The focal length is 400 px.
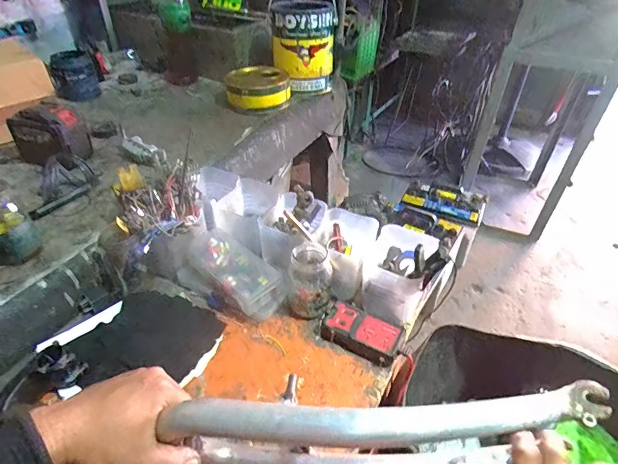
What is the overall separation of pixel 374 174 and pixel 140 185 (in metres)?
1.409

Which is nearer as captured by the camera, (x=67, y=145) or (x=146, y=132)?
(x=67, y=145)

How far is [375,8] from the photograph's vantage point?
65.65 inches

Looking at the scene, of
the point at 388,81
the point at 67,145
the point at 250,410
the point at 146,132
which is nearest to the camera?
the point at 250,410

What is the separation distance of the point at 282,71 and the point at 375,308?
0.699 metres

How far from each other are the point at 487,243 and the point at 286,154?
2.882ft

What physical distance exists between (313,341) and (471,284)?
0.913 m

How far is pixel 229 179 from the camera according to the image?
77.0 centimetres

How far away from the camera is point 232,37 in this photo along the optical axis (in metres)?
1.098

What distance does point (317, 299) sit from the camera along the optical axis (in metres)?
0.570

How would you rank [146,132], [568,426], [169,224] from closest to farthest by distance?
[169,224] < [568,426] < [146,132]

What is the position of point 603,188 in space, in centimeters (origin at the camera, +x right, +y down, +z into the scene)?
(123.8, -18.4, 168.8)

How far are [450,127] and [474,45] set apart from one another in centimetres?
54.2

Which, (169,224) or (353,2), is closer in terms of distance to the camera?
(169,224)

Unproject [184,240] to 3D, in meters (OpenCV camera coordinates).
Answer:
(-0.193, 0.013, 0.624)

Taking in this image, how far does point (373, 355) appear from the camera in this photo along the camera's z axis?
1.771 ft

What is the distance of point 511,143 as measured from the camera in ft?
6.405

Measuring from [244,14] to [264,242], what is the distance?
872 millimetres

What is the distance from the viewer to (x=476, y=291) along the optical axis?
4.208ft

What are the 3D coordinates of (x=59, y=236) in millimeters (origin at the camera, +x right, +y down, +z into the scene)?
(-388, 7, 626)

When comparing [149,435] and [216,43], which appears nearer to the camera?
[149,435]

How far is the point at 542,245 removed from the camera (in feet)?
4.787

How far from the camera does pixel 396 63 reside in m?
2.235
